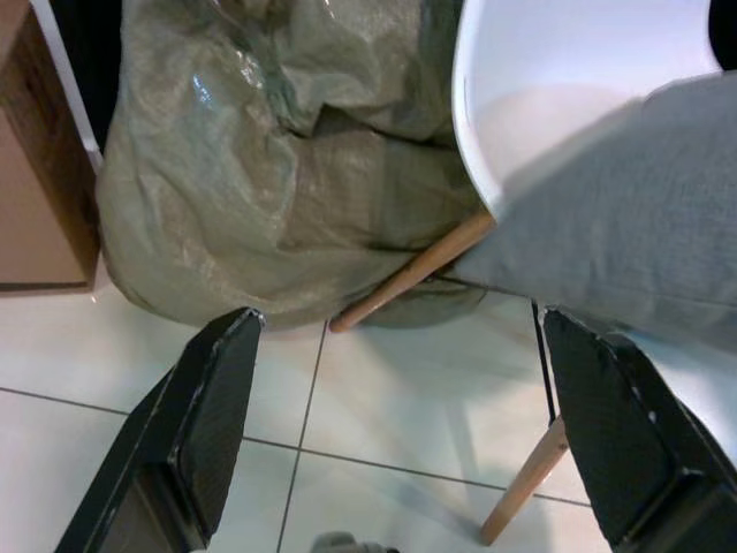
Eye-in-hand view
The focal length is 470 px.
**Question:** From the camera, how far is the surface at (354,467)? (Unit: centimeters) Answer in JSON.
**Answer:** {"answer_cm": 61.6}

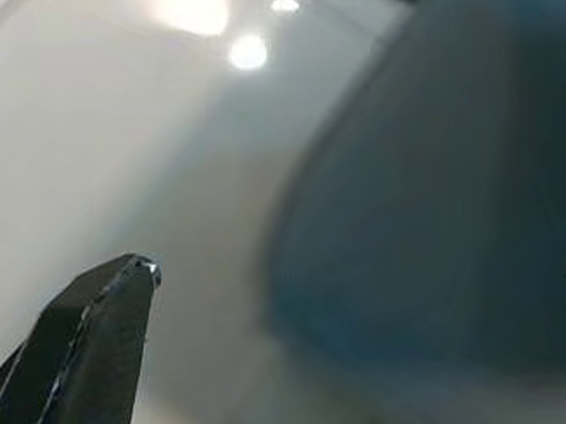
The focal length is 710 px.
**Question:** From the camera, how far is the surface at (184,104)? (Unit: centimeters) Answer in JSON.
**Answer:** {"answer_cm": 80.7}

